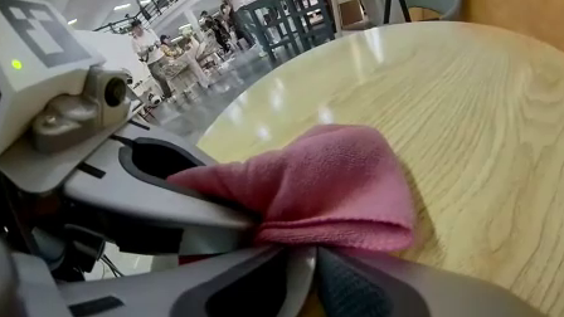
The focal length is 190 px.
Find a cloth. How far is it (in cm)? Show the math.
Pixel: (336, 188)
Edges: (288, 243), (295, 141)
Apparent span = sqrt((295 - 288)**2 + (243 - 141)**2) = 102 px
Actual span ~ 6.1 cm
Depth = focal length * actual span / apparent span = 190 * 6.1 / 102 = 11.4 cm
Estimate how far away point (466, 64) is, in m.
0.172
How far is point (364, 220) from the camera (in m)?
0.098
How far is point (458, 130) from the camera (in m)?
0.124
